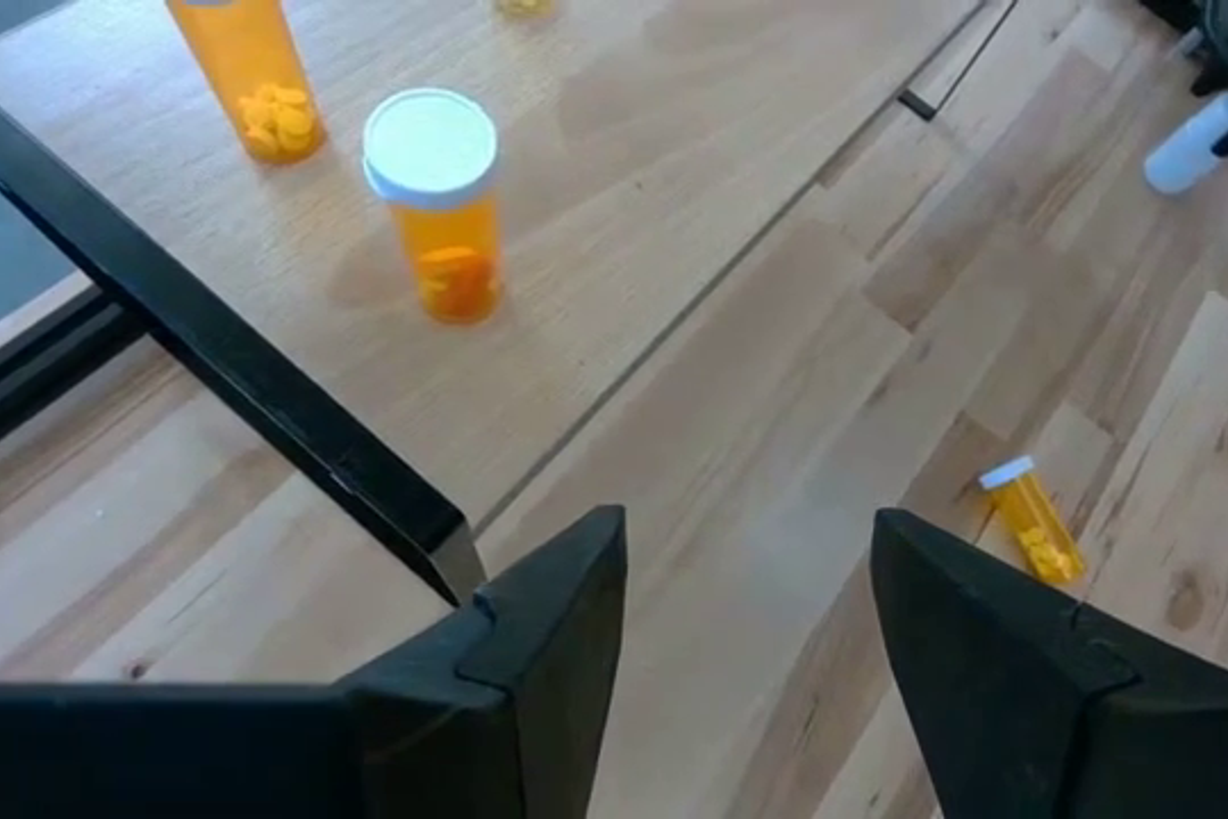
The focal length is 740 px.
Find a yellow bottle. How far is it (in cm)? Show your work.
Location: (269, 89)
Edges: (215, 89), (294, 49)
Apparent size = sqrt((294 - 215)^2 + (89 - 49)^2) = 89 px
Real size: about 2.2 cm
Distance from the camera = focal length * real size / apparent size = 740 * 2.2 / 89 = 18.3 cm
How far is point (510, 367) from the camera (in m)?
0.199
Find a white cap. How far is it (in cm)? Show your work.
Location: (430, 139)
Edges: (364, 150), (496, 150)
Apparent size = 496 - 364 = 132 px
Real size: about 2.6 cm
Distance from the camera = focal length * real size / apparent size = 740 * 2.6 / 132 = 14.6 cm
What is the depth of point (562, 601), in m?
0.073
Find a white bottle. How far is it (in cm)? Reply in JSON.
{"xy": [1183, 160], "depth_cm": 46.1}
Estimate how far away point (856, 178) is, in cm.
43.8
